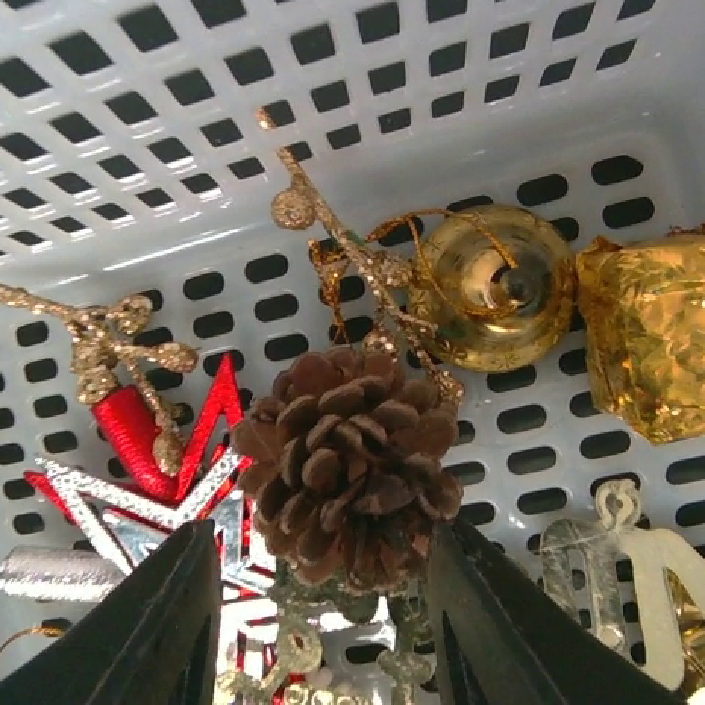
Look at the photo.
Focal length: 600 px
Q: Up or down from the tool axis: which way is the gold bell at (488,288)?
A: It's up in the gripper's frame.
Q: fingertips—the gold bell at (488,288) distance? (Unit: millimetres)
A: Something like 53mm.
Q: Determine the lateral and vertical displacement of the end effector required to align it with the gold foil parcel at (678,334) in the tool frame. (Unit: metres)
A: You'd move 0.056m right and 0.032m up.
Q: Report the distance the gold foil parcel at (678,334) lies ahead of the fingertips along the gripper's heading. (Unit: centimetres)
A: That'd be 1.5cm.
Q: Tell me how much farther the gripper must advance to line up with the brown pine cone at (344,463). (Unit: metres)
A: Around 0.011m to go.
